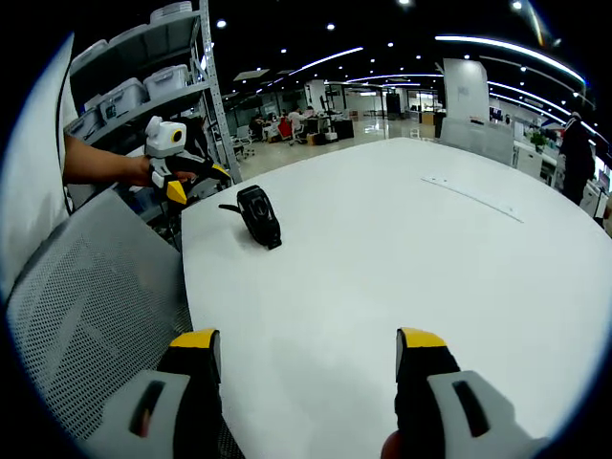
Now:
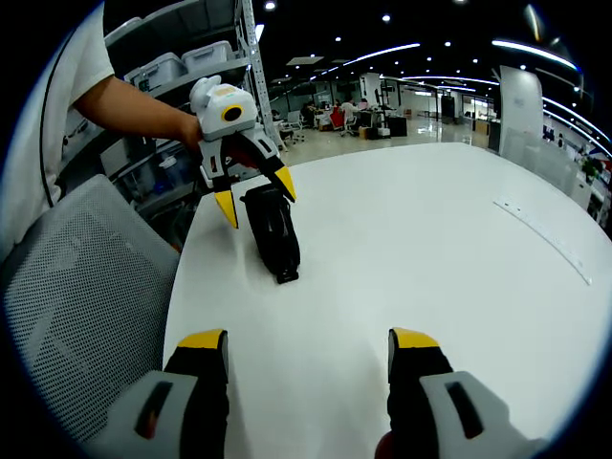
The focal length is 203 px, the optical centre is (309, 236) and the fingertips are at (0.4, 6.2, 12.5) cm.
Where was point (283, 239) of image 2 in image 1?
[269, 222]
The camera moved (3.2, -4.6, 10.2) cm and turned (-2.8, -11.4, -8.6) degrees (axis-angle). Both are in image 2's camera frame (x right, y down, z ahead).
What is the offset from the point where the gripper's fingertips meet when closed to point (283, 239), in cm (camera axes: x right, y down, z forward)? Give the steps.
Same point in image 1: (269, 222)
Lens distortion: small
Corrected for the turn = (269, 222) rotated by (2.8, 11.4, 8.6) degrees = (313, 210)
Parallax in x = 313 - 283 = 30 px
Pixels from centre = 313 - 309 = 4 px
Depth = (focal length × move right - pixels from centre × move ahead) / parallax = (203 × 3.2 - 4 × 10.2) / 30 = (649.6 - 40.8) / 30 = 608.8 / 30 = 20.3 cm
Right of the camera = (x - centre x) × depth / focal length = (283 - 309) × 20.3 / 203 = -2.6 cm
Down from the camera = (y - centre y) × depth / focal length = (239 - 236) × 20.3 / 203 = 0.3 cm
From the fingertips = (right, down, depth) - fingertips = (-2.6, 0.3, 20.3) - (0.4, 6.2, 12.5) = (-3.0, -5.9, 7.8) cm
Between the fingers? no
